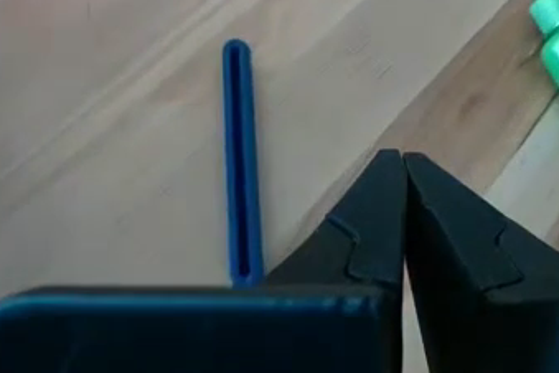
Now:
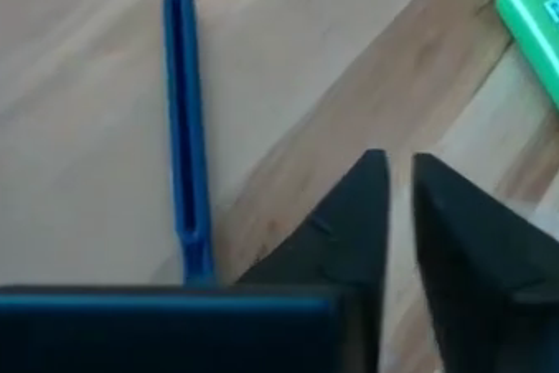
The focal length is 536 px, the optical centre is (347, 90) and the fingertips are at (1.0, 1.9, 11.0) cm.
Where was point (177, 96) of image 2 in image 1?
[233, 141]
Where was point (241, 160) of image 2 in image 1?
[294, 208]
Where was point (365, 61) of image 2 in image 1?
[413, 112]
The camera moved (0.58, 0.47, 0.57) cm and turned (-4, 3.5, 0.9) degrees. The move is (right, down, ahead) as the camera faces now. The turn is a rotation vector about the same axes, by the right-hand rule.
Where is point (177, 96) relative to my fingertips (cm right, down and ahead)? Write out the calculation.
Match in image 1: (233, 141)
Lens distortion: small
With the camera's turn undone = (233, 141) rotated by (4, -3.5, -0.9) degrees = (199, 106)
Parallax in x = 199 - 177 = 22 px
Pixels from centre = 199 - 347 = -148 px
Depth = (focal length · move right - pixels from centre · move ahead) / parallax = (536 · 0.58 - (-148) · 0.57) / 22 = (310.88 - (-84.36)) / 22 = 395.24 / 22 = 18.0 cm
Right of the camera = (x - centre x) · depth / focal length = (177 - 347) · 18.0 / 536 = -5.7 cm
Down from the camera = (y - centre y) · depth / focal length = (96 - 90) · 18.0 / 536 = 0.2 cm
From the fingertips = (right, down, depth) - fingertips = (-5.7, 0.2, 18.0) - (1.0, 1.9, 11.0) = (-6.7, -1.7, 7.0) cm
Between the fingers? no
